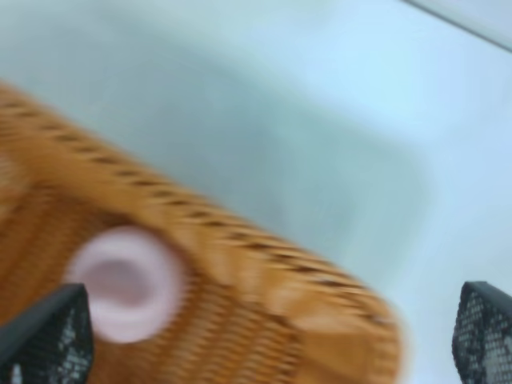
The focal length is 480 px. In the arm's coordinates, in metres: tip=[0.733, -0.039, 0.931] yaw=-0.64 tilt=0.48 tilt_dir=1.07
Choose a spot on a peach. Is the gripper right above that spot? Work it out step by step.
Peach: at (126, 282)
Spot straight below the gripper: (280, 276)
Gap right in the picture ≈ -0.092 m
Gap up in the picture ≈ -0.007 m
Picture right, in the arm's axes = (cos(yaw), sin(yaw)) = (cos(-0.64), sin(-0.64)) = (0.802, -0.597)
Picture up, in the arm's axes = (-sin(yaw), cos(yaw)) = (0.597, 0.802)
Move = gap right · picture right + gap up · picture up = -0.092 · (0.802, -0.597) + (-0.007) · (0.597, 0.802) = (-0.078, 0.049) m
New position = tip + move = (0.733, -0.039) + (-0.078, 0.049) = (0.655, 0.010) m
Length of the move = √((-0.078)² + 0.049²) = 0.092 m
Lined up (within 0.02 m)? 0.092 ≥ 0.02, so no
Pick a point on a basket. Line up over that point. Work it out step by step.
Basket: at (264, 308)
Spot straight below the gripper: (280, 276)
Gap right in the picture ≈ -0.012 m
Gap up in the picture ≈ -0.028 m
Picture right, in the arm's axes = (cos(yaw), sin(yaw)) = (cos(-0.64), sin(-0.64)) = (0.802, -0.597)
Picture up, in the arm's axes = (-sin(yaw), cos(yaw)) = (0.597, 0.802)
Move = gap right · picture right + gap up · picture up = -0.012 · (0.802, -0.597) + (-0.028) · (0.597, 0.802) = (-0.026, -0.015) m
New position = tip + move = (0.733, -0.039) + (-0.026, -0.015) = (0.707, -0.054) m
Length of the move = √((-0.026)² + (-0.015)²) = 0.030 m
Lined up before moving (within 0.02 m)? 0.030 ≥ 0.02, so no
